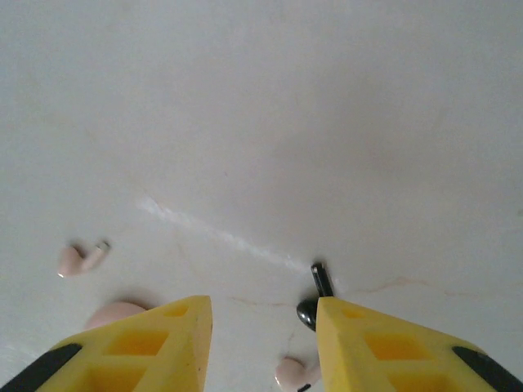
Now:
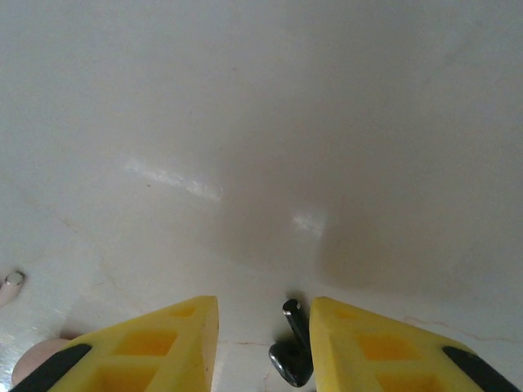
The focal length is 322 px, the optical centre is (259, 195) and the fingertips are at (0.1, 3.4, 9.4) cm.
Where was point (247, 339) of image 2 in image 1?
[278, 300]
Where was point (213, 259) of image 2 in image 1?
[261, 233]
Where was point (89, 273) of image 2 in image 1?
[162, 243]
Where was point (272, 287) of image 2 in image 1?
[302, 254]
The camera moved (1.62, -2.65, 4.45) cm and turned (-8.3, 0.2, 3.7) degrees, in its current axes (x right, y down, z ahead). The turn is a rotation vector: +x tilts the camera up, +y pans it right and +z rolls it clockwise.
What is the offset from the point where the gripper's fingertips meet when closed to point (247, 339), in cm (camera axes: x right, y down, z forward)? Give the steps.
Match in image 1: (278, 300)
Lens distortion: small
With the camera's turn undone = (278, 300) rotated by (8.3, -0.2, -3.7) degrees = (281, 249)
Shift in y = 249 - 339 = -90 px
Pixels from centre = 249 - 195 = 54 px
Depth = (focal length · move down - pixels from centre · move ahead) / shift = (322 · (-2.65) - 54 · 4.45) / (-90) = (-853.3 - 240.3) / (-90) = -1093.6 / (-90) = 12.2 cm
Right of the camera = (x - centre x) · depth / focal length = (247 - 259) · 12.2 / 322 = -0.5 cm
Down from the camera = (y - centre y) · depth / focal length = (339 - 195) · 12.2 / 322 = 5.5 cm
From the fingertips = (right, down, depth) - fingertips = (-0.5, 5.5, 12.2) - (0.1, 3.4, 9.4) = (-0.6, 2.1, 2.8) cm
Between the fingers? no
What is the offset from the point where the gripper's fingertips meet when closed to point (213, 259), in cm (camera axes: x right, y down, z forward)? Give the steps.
Match in image 1: (261, 233)
Lens distortion: small
With the camera's turn undone = (261, 233) rotated by (8.3, -0.2, -3.7) degrees = (261, 186)
Shift in y = 186 - 259 = -73 px
Pixels from centre = 186 - 195 = -9 px
Depth = (focal length · move down - pixels from centre · move ahead) / shift = (322 · (-2.65) - (-9) · 4.45) / (-73) = (-853.3 - (-40.05)) / (-73) = -813.25 / (-73) = 11.1 cm
Right of the camera = (x - centre x) · depth / focal length = (213 - 259) · 11.1 / 322 = -1.6 cm
Down from the camera = (y - centre y) · depth / focal length = (259 - 195) · 11.1 / 322 = 2.2 cm
From the fingertips = (right, down, depth) - fingertips = (-1.6, 2.2, 11.1) - (0.1, 3.4, 9.4) = (-1.7, -1.2, 1.7) cm
Between the fingers? no
